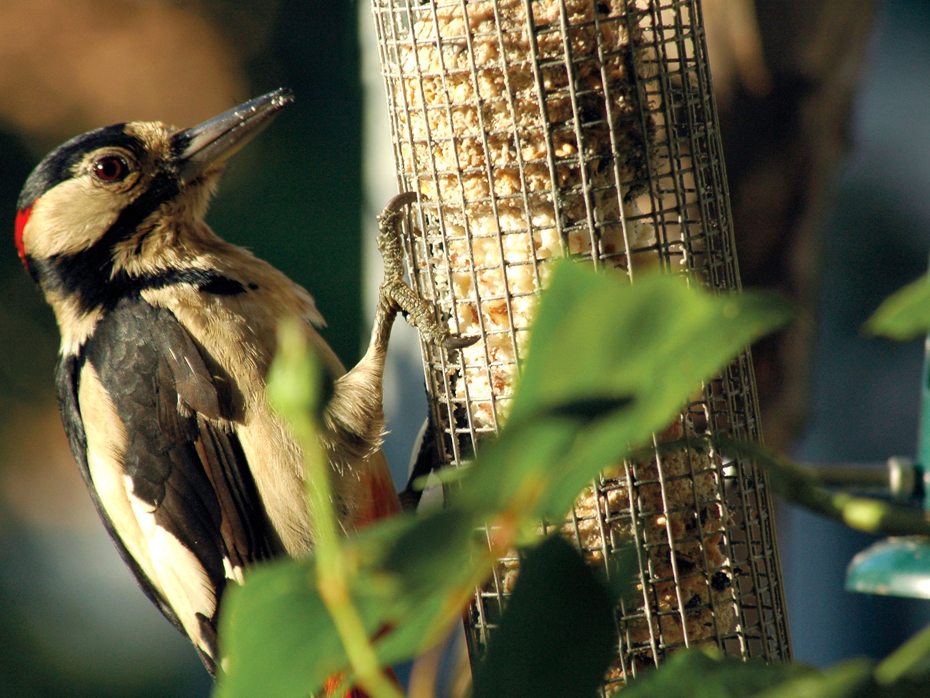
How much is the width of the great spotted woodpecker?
It measures about 7.0 centimeters.
